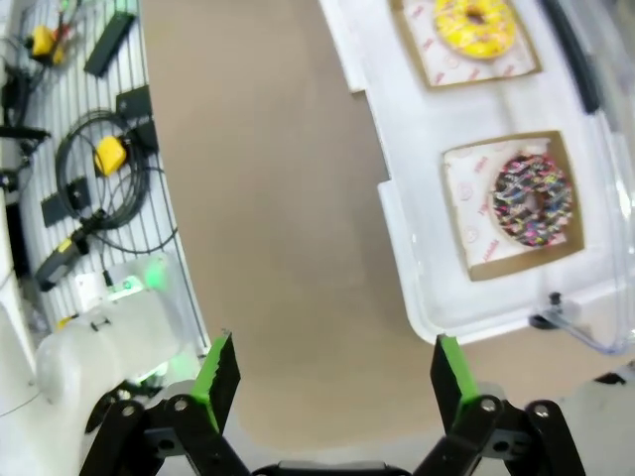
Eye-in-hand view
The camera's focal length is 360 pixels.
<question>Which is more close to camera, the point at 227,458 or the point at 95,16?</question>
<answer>the point at 227,458</answer>
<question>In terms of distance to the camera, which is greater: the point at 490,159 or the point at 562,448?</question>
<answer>the point at 490,159</answer>
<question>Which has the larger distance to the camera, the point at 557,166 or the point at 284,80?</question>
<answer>the point at 284,80</answer>
